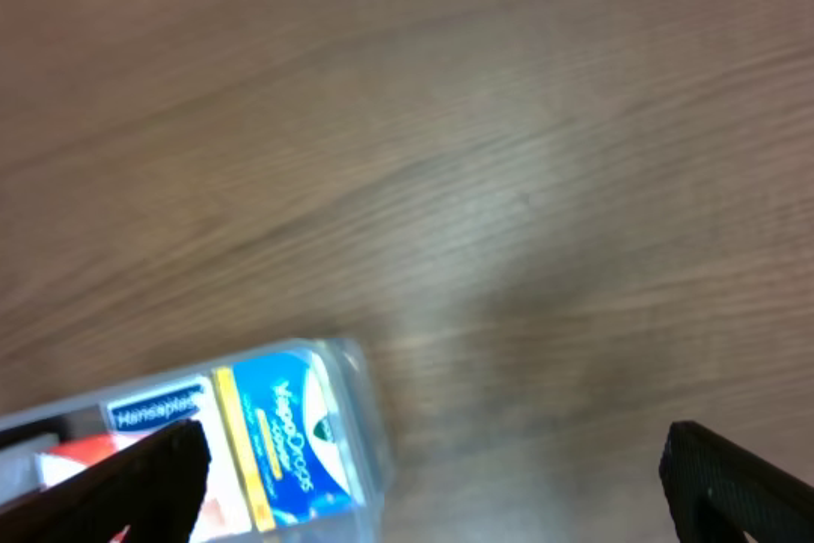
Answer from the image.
Prompt: Is the container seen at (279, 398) located on the left relative to the gripper in this image? True or false?
Response: True.

Prompt: After going 400 mm forward, am I still short of the container? True or false?
Response: False.

